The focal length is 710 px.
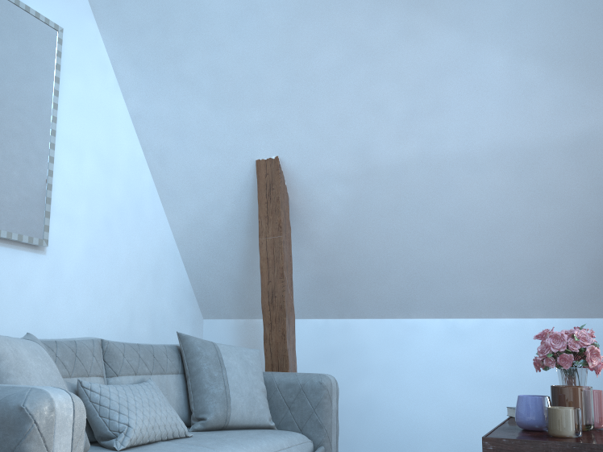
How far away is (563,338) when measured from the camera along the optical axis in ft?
8.38

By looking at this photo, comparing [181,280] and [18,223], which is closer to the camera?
[18,223]

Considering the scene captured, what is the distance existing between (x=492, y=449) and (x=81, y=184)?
273 centimetres

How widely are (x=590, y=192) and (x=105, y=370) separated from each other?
8.59 ft

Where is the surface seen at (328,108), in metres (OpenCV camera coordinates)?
(0.15, -0.66, 4.00)

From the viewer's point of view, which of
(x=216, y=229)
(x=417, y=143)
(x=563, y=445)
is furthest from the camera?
(x=216, y=229)

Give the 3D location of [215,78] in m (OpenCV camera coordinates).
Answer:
(-0.49, -0.85, 4.10)

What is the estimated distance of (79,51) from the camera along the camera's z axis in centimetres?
397

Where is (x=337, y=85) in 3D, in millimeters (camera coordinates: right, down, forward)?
(194, -768, 3917)

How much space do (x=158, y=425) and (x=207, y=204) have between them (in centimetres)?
197

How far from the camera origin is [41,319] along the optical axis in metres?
3.56

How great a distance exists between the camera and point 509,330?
4.38m

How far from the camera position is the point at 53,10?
378cm

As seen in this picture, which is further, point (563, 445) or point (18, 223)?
point (18, 223)

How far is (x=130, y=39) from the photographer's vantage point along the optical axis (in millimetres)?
4129

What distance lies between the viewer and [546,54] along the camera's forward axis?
139 inches

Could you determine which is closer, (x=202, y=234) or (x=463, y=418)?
(x=463, y=418)

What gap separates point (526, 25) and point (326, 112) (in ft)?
3.68

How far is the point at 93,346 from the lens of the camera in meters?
2.97

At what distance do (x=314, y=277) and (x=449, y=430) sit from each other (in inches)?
49.4

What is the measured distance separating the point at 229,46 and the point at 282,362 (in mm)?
1853

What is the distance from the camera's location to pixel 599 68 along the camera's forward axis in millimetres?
3502

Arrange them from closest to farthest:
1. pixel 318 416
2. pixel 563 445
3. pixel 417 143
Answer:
1. pixel 563 445
2. pixel 318 416
3. pixel 417 143
